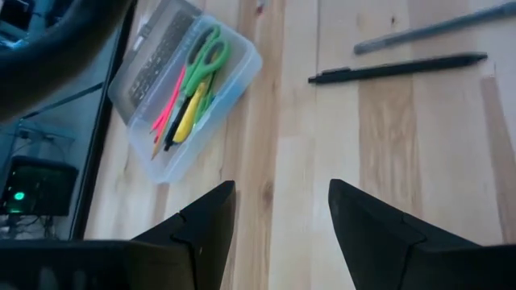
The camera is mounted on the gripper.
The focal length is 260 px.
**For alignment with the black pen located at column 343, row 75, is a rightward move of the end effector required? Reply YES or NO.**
YES.

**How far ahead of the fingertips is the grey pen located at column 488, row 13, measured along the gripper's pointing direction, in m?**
Around 0.132 m to go.

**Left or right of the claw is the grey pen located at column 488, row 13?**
Going by the photo, right.

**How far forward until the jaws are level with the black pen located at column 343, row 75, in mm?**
I'd say 169 mm.

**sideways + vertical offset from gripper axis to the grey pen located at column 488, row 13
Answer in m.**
Move 0.170 m right and 0.085 m up.

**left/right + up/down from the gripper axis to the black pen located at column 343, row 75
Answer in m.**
Go 0.071 m right and 0.035 m up.

